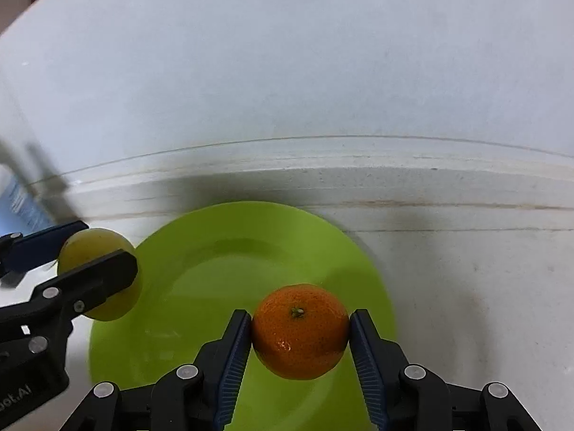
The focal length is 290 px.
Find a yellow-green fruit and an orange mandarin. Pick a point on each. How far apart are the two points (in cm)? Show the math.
Yellow-green fruit: at (92, 246), depth: about 11.8 cm
Orange mandarin: at (301, 332), depth: about 10.5 cm
Difference in the image plane: about 10.8 cm
Depth difference = 11.8 - 10.5 = 1.3 cm
Straight-line distance = sqrt(difference in the image plane^2 + depth difference^2) = sqrt(10.8^2 + 1.3^2) = 10.9 cm
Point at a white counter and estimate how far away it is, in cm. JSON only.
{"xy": [485, 291], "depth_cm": 19.4}
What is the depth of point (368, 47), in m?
0.16
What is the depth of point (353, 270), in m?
0.20
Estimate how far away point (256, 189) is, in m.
0.25
